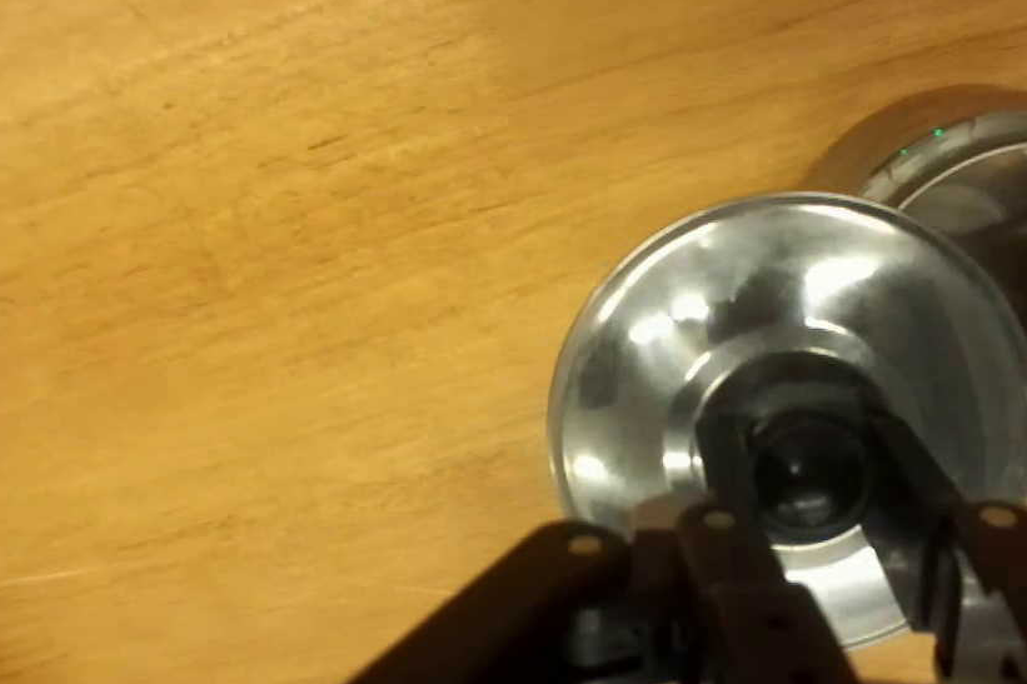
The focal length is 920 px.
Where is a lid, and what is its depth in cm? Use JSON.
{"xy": [801, 271], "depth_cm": 17.3}
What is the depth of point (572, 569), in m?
0.113
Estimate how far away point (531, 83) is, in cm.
28.3
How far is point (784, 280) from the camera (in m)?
0.173
